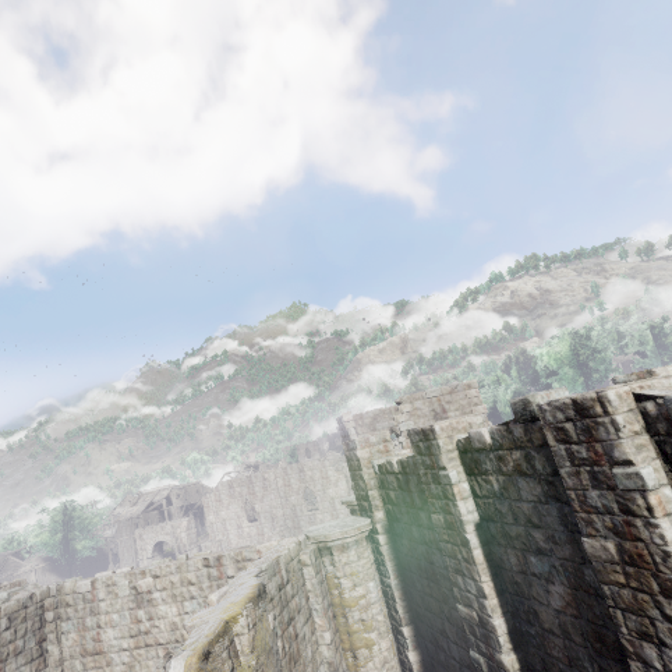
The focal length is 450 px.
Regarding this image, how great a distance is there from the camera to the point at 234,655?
7.85 meters

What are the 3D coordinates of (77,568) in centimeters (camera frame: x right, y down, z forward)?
(-4419, 3998, 7025)

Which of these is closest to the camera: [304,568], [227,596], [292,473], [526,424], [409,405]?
[526,424]

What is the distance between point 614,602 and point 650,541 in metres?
1.29

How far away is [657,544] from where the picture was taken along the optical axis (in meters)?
5.78

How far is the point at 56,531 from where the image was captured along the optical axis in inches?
2526

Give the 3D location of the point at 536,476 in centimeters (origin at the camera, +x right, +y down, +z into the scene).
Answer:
(347, 253, 800)

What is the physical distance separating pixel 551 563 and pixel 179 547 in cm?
5781

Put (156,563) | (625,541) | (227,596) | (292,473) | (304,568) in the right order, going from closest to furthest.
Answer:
(625,541) < (227,596) < (304,568) < (156,563) < (292,473)

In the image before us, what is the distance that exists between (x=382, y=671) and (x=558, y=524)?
858cm

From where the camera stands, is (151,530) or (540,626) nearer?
(540,626)

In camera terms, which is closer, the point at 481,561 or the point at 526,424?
the point at 526,424

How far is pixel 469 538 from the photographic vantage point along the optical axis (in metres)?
9.36

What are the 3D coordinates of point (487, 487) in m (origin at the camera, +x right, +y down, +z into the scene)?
(3.05, 3.17, 9.22)

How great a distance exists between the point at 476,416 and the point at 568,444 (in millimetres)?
3634

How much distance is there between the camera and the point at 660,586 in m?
5.80

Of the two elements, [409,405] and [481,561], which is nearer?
[481,561]

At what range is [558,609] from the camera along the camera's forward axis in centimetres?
789

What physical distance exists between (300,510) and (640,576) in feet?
164

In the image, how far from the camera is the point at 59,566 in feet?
223

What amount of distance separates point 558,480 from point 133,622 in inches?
551

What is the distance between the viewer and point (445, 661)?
1169 centimetres

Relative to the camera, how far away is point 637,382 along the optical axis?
21.0 feet
